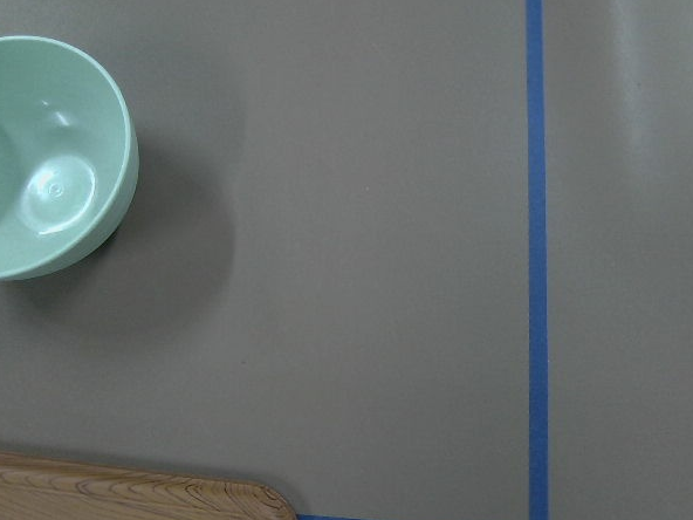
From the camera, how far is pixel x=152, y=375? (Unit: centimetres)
Its depth is about 29.9cm.
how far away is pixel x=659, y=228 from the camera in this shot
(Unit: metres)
Roughly 0.315m.
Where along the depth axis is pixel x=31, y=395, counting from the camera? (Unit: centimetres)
Depth: 29.8cm.
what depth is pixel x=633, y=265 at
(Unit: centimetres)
Its depth is about 31.0cm.
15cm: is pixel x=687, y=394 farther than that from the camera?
Yes
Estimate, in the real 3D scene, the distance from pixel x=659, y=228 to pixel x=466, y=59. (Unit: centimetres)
About 15.4cm apart.
